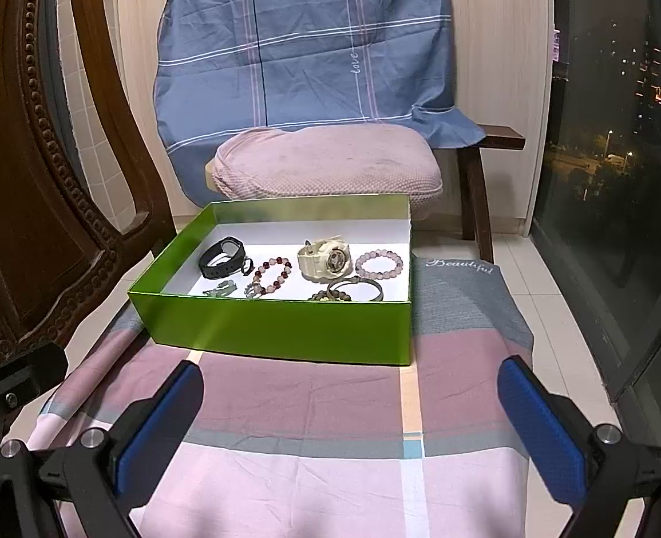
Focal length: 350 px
> Does the spot at pixel <560, 524> or the spot at pixel <515, 158> sit farther from the camera?
The spot at pixel <515, 158>
> Does the spot at pixel <373, 74> or the spot at pixel <104, 377> sit farther from the camera?
The spot at pixel <373, 74>
> Does the spot at pixel <121, 67> or the spot at pixel <624, 321> sit farther from the camera?
The spot at pixel <121, 67>
